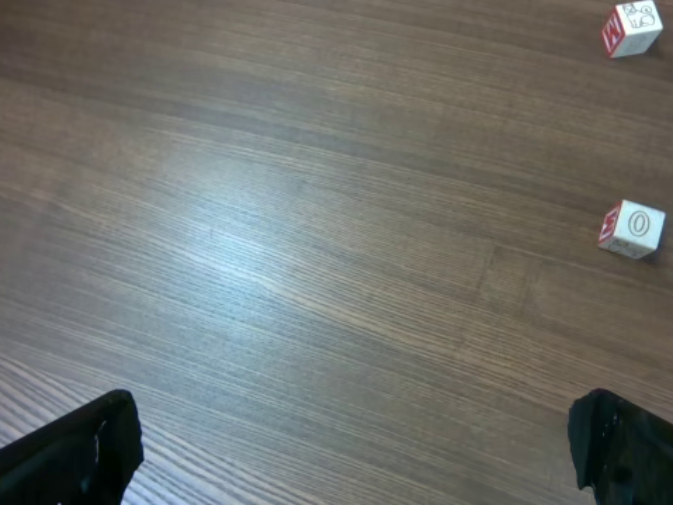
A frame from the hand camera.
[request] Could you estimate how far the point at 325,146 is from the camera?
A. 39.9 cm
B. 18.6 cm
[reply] A. 39.9 cm
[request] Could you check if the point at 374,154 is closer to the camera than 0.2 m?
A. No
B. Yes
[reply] A. No
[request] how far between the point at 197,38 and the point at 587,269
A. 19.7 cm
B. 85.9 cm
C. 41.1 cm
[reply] C. 41.1 cm
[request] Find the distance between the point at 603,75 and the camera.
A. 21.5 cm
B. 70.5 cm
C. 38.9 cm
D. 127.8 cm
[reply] C. 38.9 cm
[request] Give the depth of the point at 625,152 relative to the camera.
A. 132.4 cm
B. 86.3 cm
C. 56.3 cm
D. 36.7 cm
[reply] D. 36.7 cm
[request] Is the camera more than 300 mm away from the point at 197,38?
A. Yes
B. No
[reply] A. Yes
